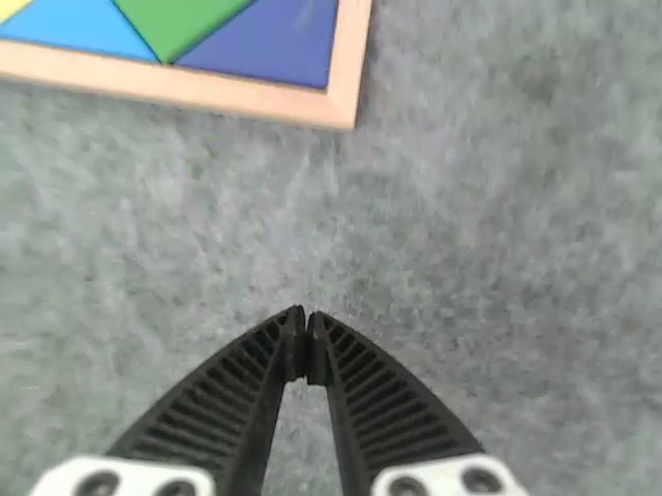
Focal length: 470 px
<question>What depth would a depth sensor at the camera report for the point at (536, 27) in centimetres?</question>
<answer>17.1</answer>
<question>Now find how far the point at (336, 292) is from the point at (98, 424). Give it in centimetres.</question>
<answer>9.7</answer>
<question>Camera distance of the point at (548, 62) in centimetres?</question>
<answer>17.3</answer>
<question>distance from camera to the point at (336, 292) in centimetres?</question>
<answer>17.3</answer>
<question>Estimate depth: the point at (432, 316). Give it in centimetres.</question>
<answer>17.6</answer>
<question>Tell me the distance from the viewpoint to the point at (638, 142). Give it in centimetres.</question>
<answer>17.9</answer>
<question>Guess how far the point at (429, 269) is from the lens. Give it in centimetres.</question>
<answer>17.5</answer>
